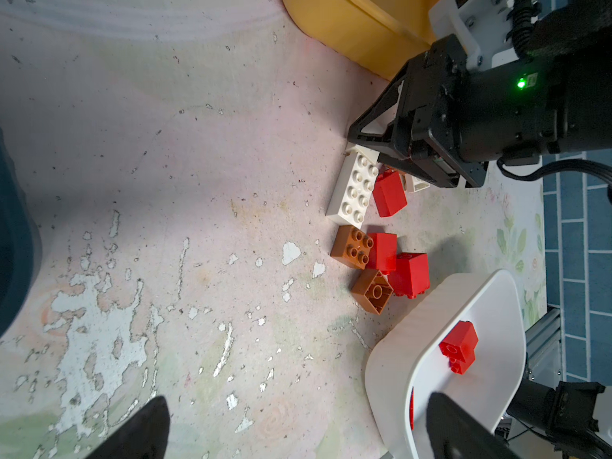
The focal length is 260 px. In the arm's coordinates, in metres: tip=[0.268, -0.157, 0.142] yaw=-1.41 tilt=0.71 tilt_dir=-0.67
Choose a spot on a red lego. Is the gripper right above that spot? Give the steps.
Red lego: at (408, 279)
Spot straight below the gripper: (208, 316)
Error right in the picture ~ 0.203 m
Error up in the picture ~ 0.016 m
Picture right, in the arm's axes = (cos(yaw), sin(yaw)) = (cos(-1.41), sin(-1.41)) = (0.160, -0.987)
Picture up, in the arm's axes = (-sin(yaw), cos(yaw)) = (0.987, 0.160)
Move = error right * picture right + error up * picture up = 0.203 * (0.160, -0.987) + 0.016 * (0.987, 0.160) = (0.048, -0.198) m
New position = tip + move = (0.268, -0.157) + (0.048, -0.198) = (0.316, -0.355) m
Distance to move = sqrt(0.048**2 + (-0.198)**2) = 0.204 m
Lined up (within 0.02 m)? 0.204 >= 0.02, so no
